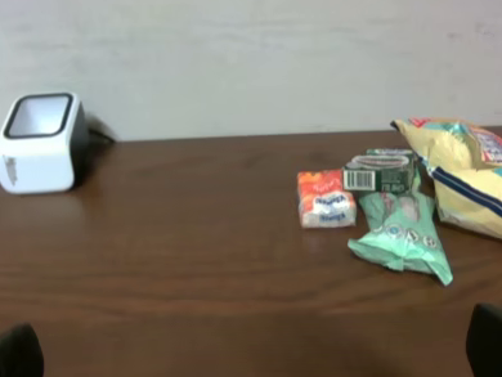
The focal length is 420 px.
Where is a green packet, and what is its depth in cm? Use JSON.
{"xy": [399, 245], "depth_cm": 33.8}
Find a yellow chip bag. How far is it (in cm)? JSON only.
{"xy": [497, 200], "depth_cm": 34.8}
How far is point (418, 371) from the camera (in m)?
0.274
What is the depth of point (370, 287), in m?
0.342
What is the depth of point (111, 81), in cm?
56.3
